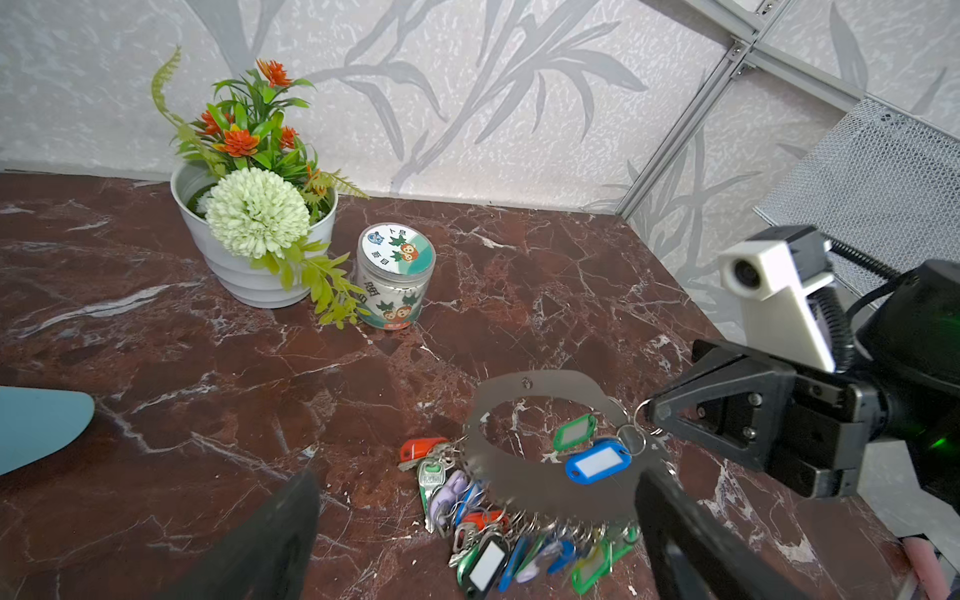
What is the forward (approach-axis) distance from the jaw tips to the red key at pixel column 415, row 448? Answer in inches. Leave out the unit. 6.8
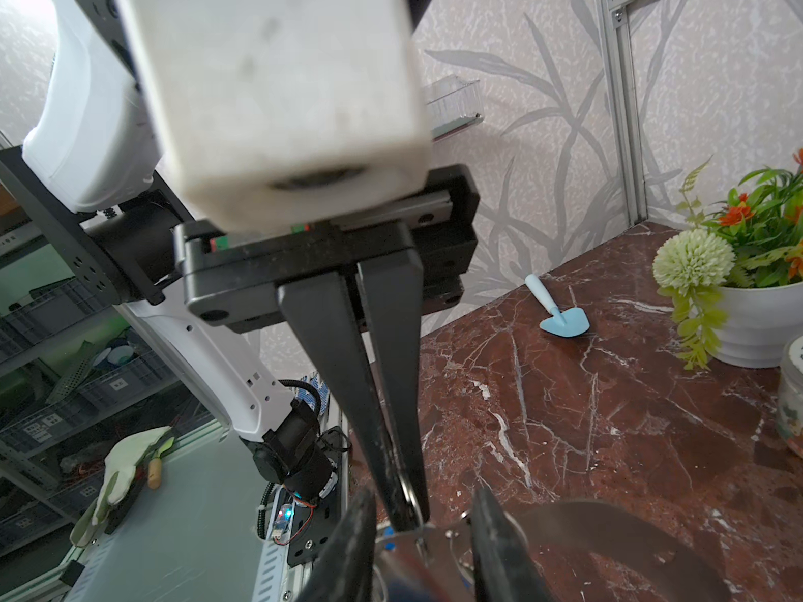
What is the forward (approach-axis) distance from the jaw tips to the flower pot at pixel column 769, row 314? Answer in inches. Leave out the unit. 9.0
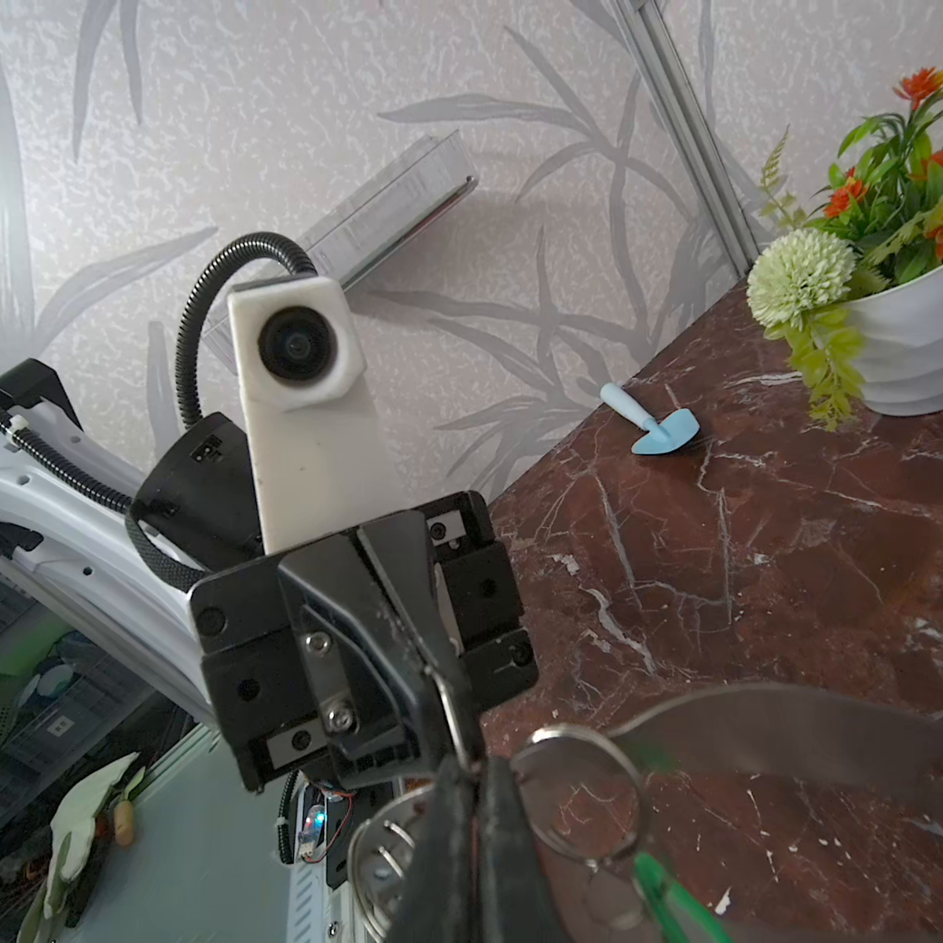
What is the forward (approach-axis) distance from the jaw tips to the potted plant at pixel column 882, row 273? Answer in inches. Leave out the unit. 12.8
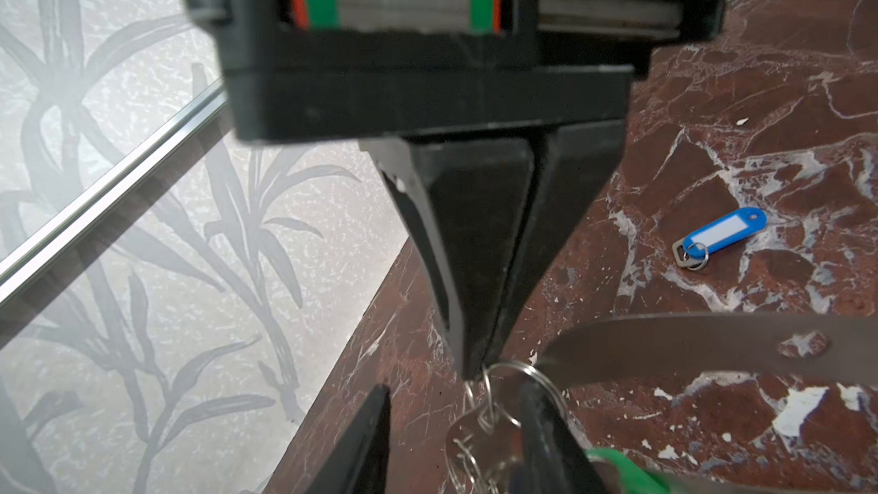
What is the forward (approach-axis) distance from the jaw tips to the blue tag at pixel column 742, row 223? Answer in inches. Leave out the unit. 5.2
